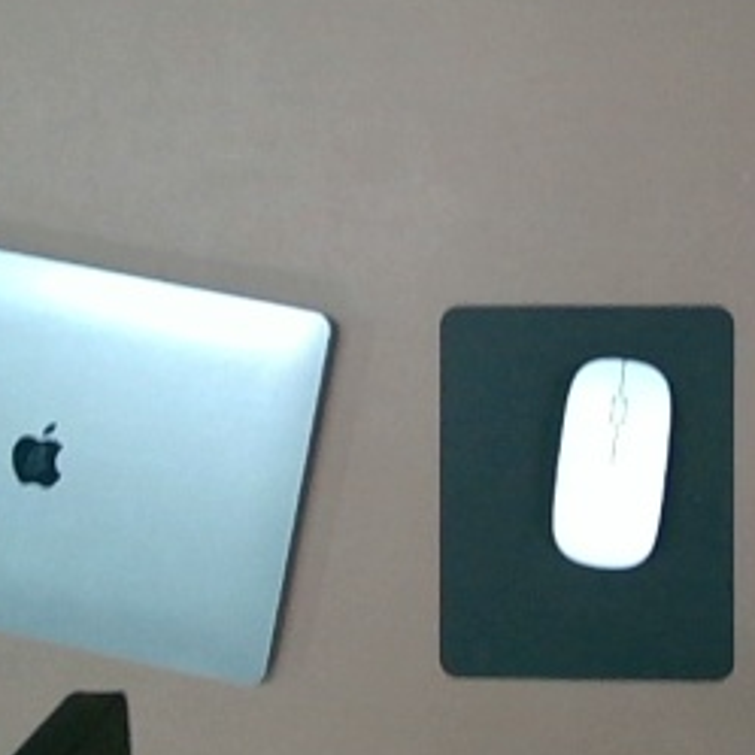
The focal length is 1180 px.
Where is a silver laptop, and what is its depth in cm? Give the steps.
Pixel: (43, 450)
Edges: (8, 628), (78, 267)
Size in pixels = √((78 − 8)² + (628 − 267)²) = 368 px
Physical size ≈ 20.9 cm
Distance = focal length × physical size ÷ size in pixels = 1180 × 20.9 ÷ 368 = 67.0 cm
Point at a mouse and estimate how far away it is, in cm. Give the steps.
Pixel: (617, 422)
Edges: (600, 569), (624, 358)
Size in pixels = √((624 − 600)² + (569 − 358)²) = 212 px
Physical size ≈ 11.7 cm
Distance = focal length × physical size ÷ size in pixels = 1180 × 11.7 ÷ 212 = 65.1 cm
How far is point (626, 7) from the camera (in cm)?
66.5
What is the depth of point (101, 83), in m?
0.675
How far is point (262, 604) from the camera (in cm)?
65.7
